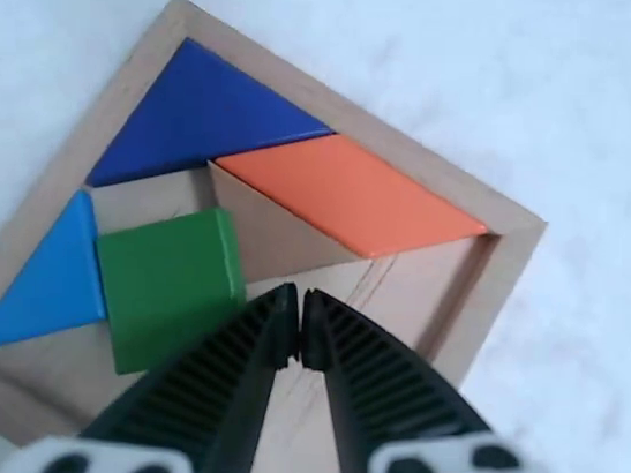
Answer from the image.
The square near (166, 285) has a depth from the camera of 12.9 centimetres.
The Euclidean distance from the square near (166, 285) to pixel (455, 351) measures 7.4 centimetres.
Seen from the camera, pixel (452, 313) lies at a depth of 13.8 centimetres.
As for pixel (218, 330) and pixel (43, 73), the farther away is pixel (43, 73).
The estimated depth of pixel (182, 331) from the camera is 12.7 centimetres.
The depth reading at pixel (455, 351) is 13.4 centimetres.
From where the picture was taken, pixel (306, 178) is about 13.6 centimetres away.
